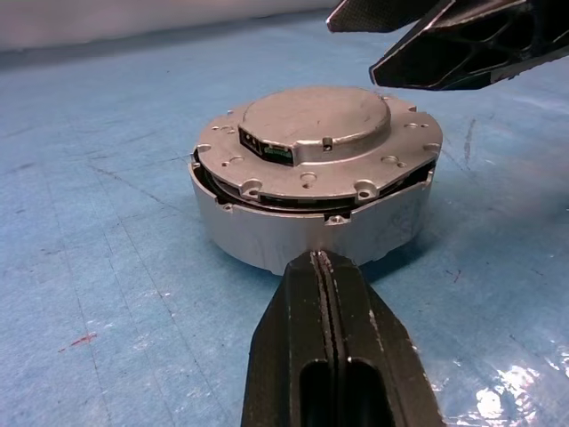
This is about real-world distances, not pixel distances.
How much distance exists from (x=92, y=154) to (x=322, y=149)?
18.0 centimetres

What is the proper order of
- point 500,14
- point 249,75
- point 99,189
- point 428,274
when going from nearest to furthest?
point 500,14 → point 428,274 → point 99,189 → point 249,75

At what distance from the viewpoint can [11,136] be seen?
0.821ft

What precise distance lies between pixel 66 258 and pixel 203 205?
7.3cm

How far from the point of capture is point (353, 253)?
11.0 centimetres

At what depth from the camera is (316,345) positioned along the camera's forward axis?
0.206 ft

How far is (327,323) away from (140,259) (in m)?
0.102

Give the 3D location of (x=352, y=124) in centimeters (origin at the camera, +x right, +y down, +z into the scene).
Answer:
(2.2, -2.9, 11.2)

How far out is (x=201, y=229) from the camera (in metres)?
0.158

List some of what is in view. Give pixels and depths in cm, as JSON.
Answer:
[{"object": "motor housing", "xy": [267, 245], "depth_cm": 10.8}]

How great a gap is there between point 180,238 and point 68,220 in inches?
2.41

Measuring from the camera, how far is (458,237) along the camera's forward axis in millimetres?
144

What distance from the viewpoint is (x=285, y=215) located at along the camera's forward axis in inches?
3.89

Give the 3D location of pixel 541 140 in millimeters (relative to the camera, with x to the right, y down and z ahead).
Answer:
(156, -46, 210)

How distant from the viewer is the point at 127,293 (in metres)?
0.130

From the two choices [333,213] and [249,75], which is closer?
[333,213]

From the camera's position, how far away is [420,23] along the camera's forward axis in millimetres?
89

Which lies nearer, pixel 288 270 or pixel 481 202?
pixel 288 270
